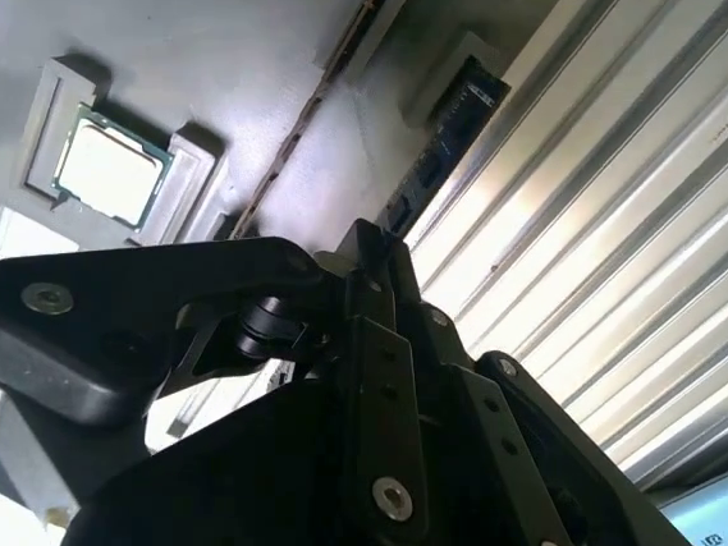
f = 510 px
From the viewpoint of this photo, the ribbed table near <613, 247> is 0.219 meters away.
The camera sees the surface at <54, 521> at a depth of 0.061 meters.
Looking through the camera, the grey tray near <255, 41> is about 0.173 meters away.
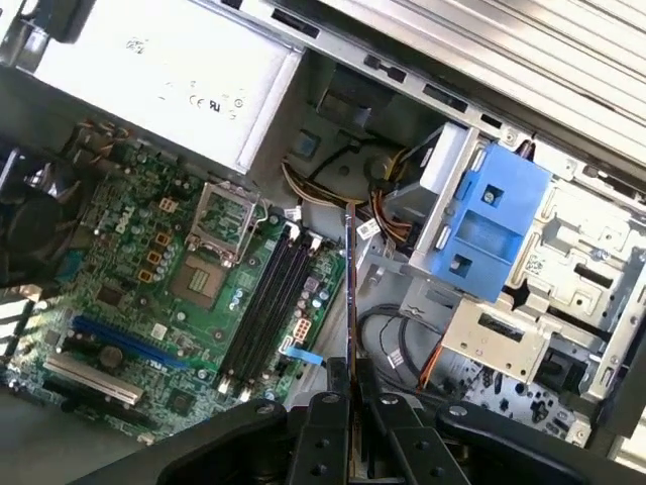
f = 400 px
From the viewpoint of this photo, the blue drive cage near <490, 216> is 0.222 meters away.
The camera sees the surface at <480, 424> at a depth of 0.099 meters.
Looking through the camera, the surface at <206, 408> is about 0.370 meters away.
